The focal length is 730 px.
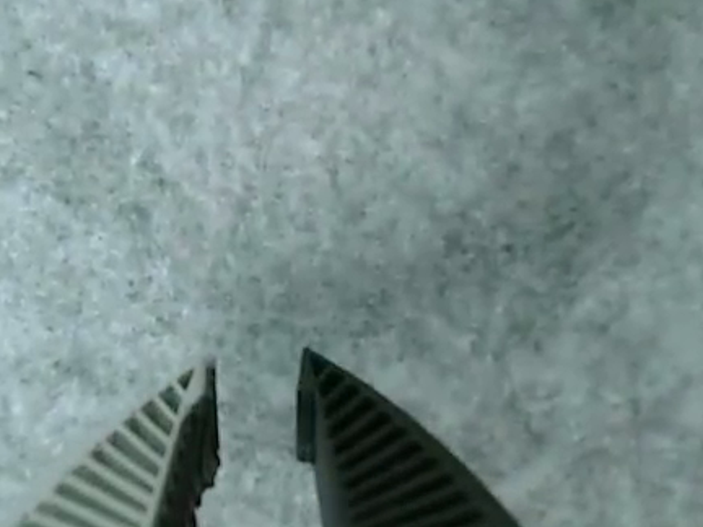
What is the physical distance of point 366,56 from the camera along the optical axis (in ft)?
0.411

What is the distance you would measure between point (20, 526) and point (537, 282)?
0.094 m

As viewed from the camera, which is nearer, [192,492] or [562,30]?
[192,492]

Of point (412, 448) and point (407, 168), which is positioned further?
point (407, 168)

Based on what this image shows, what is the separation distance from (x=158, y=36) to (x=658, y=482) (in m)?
0.124

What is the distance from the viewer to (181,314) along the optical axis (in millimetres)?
130

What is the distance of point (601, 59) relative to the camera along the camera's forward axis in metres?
0.130

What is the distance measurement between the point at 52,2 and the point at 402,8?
57 mm

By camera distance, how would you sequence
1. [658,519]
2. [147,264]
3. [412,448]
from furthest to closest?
[658,519] → [147,264] → [412,448]

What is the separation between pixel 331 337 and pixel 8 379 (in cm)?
5.9

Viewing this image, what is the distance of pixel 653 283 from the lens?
0.139 m

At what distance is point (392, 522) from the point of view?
0.293 feet

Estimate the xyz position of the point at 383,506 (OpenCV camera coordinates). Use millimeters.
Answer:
(4, 31, 92)

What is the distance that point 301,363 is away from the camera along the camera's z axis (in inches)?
4.99

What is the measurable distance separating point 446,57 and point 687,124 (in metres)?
0.044

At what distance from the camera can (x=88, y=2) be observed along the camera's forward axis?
4.66 inches

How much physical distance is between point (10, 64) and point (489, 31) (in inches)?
3.13

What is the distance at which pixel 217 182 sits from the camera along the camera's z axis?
126 mm

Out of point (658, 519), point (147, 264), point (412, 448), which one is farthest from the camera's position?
point (658, 519)

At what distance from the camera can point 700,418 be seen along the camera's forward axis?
0.477ft

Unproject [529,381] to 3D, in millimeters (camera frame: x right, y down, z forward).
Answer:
(33, 22, 140)

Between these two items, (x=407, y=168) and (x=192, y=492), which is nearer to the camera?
(x=192, y=492)

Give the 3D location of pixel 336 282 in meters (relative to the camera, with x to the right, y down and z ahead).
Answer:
(-0.003, 0.003, 0.132)
